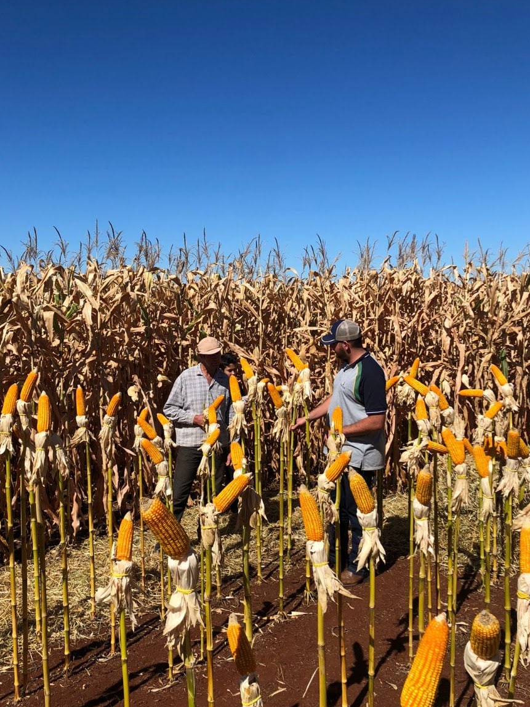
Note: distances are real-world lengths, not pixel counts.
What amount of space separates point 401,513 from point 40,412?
5.20 metres

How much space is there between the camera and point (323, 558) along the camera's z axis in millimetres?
1907

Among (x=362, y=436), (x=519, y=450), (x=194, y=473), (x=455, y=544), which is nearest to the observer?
(x=519, y=450)

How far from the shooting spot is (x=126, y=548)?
6.33ft

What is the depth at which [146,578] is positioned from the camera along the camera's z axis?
16.4 ft

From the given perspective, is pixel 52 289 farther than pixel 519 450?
Yes

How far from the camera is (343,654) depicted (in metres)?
2.87

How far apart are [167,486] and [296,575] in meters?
2.35

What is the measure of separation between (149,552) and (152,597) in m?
0.89

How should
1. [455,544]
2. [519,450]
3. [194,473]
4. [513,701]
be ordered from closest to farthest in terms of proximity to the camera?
[513,701]
[519,450]
[455,544]
[194,473]

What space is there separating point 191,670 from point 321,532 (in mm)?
642

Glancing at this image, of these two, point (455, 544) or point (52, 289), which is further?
point (52, 289)

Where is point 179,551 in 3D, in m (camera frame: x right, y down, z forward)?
(-0.25, 0.59, 1.62)

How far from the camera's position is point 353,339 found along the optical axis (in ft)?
15.2

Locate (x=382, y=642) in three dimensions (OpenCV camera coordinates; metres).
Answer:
(0.86, 2.11, 4.00)

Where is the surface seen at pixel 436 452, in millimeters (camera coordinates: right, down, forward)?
(1008, 582, 3218)

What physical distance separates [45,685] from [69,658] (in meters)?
0.98

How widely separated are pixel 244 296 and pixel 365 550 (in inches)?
248

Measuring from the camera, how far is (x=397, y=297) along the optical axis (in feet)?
26.6

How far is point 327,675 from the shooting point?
359cm

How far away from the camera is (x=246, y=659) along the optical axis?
1576 millimetres

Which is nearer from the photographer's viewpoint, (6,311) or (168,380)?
(6,311)

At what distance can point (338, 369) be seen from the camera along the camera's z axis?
310 inches
